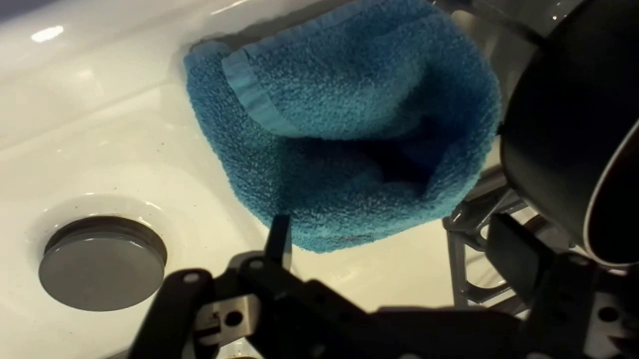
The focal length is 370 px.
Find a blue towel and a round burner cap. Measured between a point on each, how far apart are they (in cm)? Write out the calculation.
Blue towel: at (339, 115), depth ~ 18.5 cm
Round burner cap: at (102, 274), depth ~ 26.8 cm
Offset in the image plane ~ 19.7 cm
Depth offset = 26.8 - 18.5 = 8.3 cm
Straight-line distance = sqrt(offset in the image plane**2 + depth offset**2) = sqrt(19.7**2 + 8.3**2) = 21.4 cm
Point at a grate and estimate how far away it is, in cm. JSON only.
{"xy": [455, 264], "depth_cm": 40.2}
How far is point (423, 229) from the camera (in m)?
0.358
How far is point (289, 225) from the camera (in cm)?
14.5
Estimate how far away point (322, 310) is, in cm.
8.7
